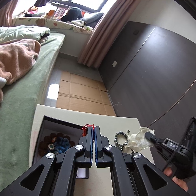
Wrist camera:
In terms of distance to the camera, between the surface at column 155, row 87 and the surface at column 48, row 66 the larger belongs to the surface at column 155, row 87.
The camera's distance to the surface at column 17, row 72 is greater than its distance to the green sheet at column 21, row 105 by 3.1 centimeters.
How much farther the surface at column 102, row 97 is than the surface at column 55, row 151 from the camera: 106.0 centimeters.
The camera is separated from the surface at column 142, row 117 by 76.3 centimeters.
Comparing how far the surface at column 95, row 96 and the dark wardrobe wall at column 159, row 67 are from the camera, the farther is the surface at column 95, row 96.
